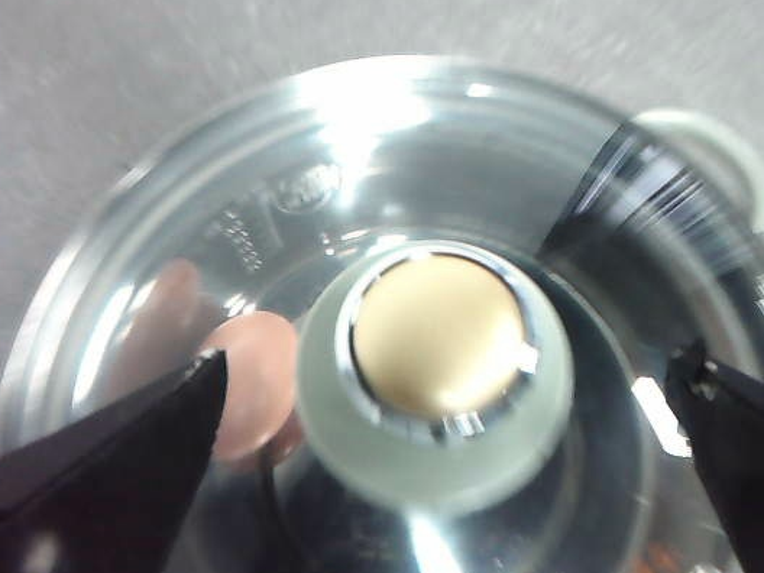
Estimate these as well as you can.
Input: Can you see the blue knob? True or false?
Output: False.
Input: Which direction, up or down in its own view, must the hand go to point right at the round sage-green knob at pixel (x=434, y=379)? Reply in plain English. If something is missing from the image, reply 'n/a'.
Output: Down, toward the round sage-green knob at pixel (x=434, y=379).
